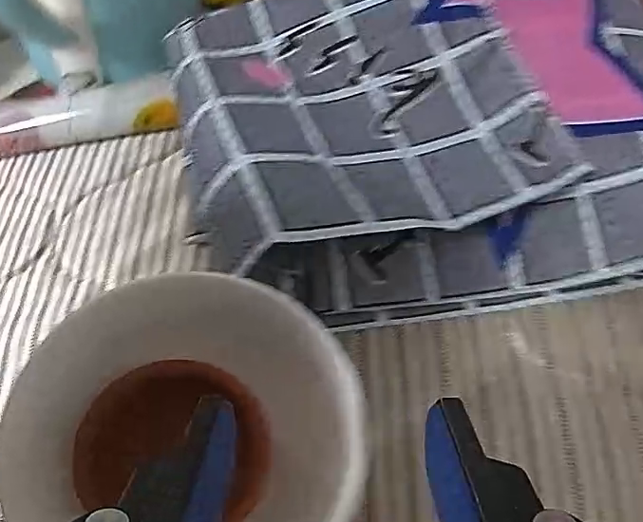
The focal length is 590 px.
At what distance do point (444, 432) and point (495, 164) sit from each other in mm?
175

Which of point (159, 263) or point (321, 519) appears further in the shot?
point (159, 263)

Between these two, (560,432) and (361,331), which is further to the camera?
(361,331)

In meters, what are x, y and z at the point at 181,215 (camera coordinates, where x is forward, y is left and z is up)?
(0.301, 0.073, 0.024)

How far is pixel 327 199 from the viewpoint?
222 mm

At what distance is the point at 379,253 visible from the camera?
0.254 m

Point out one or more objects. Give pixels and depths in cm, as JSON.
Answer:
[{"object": "white plate", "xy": [320, 378], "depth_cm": 18.2}]

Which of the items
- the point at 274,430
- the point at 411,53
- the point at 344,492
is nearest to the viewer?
the point at 344,492

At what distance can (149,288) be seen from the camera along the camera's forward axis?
0.202 m

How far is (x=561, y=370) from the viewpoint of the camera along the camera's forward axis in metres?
0.229

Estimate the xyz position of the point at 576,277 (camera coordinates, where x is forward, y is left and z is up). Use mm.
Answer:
(243, -113, -7)

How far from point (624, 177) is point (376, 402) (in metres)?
0.152

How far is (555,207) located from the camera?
0.253m

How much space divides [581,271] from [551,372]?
0.048 meters

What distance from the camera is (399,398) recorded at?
22.9cm

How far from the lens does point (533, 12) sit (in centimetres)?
27.1

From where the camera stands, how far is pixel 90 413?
0.644 feet

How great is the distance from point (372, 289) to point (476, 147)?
8.2cm
